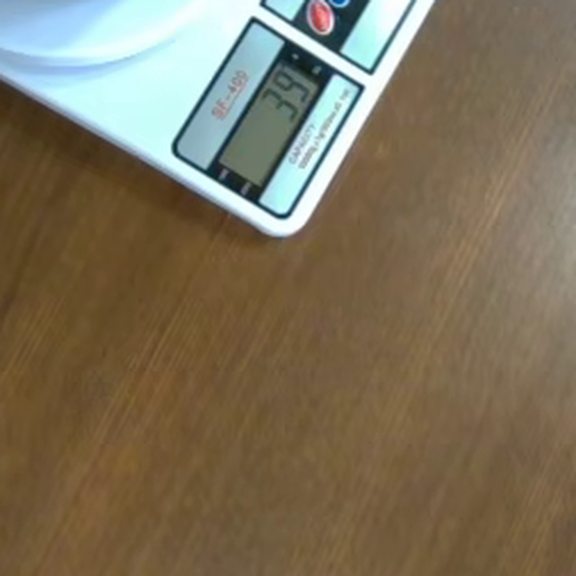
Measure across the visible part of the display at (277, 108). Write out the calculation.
Physical span: about 5.0 cm
Endpoints: (239, 173), (299, 73)
Apparent span = sqrt((299 - 239)^2 + (173 - 73)^2) = 117 px
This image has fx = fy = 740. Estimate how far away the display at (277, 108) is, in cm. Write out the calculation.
Distance from the camera = focal length * physical span / apparent span = 740 * 5.0 / 117 = 31.6 cm
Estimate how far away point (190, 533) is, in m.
0.298
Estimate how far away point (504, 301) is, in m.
0.318
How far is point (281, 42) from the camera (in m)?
0.309
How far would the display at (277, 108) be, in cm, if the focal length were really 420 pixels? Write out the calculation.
Distance from the camera = focal length * physical span / apparent span = 420 * 5.0 / 117 = 17.9 cm
